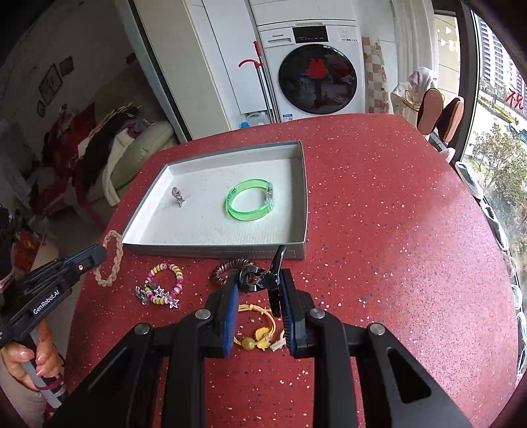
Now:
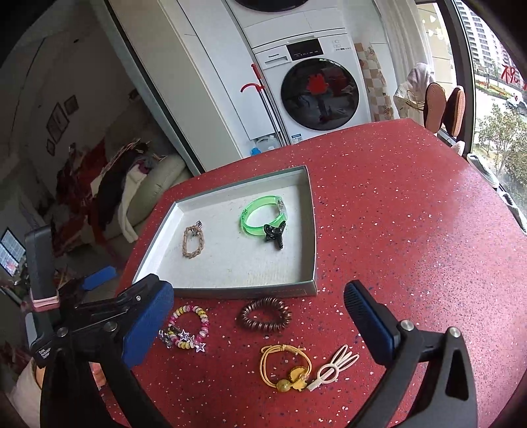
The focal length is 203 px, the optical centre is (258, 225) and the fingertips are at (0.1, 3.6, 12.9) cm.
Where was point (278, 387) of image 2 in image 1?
[243, 345]
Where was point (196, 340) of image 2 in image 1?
[170, 296]
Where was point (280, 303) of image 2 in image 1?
[250, 265]
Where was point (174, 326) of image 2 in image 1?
[150, 283]
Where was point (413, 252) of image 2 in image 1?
[381, 235]
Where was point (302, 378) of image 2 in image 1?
[266, 337]
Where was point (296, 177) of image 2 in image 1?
[286, 151]
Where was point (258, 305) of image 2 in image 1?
[231, 265]
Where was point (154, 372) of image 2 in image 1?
[129, 328]
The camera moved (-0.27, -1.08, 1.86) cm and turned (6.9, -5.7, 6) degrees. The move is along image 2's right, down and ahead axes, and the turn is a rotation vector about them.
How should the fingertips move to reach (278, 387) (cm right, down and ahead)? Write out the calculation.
In image 1: (243, 345)
Lens distortion: too large to triangulate
Depth by eye ≈ 14.2 cm
Right of the camera ≈ 1.9 cm
Down from the camera ≈ 15.0 cm
From the fingertips = (right, down, depth) - fingertips = (1.9, 15.0, 14.2) - (0.1, 3.6, 12.9) = (1.8, 11.4, 1.3) cm
Between the fingers? no
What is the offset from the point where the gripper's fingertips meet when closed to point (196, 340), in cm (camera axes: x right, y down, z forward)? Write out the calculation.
In image 1: (170, 296)
Lens distortion: too large to triangulate
Depth by eye ≈ 20.5 cm
Right of the camera ≈ -7.4 cm
Down from the camera ≈ 13.6 cm
From the fingertips = (right, down, depth) - fingertips = (-7.4, 13.6, 20.5) - (0.1, 3.6, 12.9) = (-7.5, 10.0, 7.6) cm
Between the fingers? no
